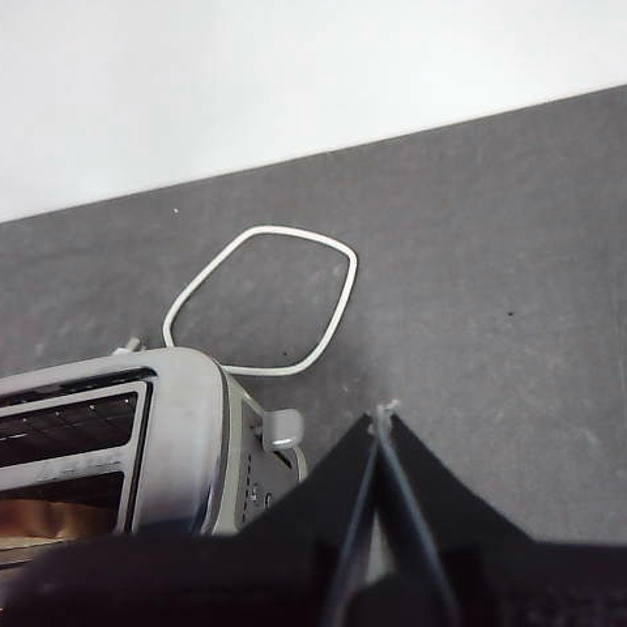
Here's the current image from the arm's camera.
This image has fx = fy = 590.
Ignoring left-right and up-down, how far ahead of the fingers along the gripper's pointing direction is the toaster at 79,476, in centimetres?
17.2 centimetres.

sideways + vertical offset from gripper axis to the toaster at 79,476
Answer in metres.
Left 0.180 metres, down 0.142 metres.

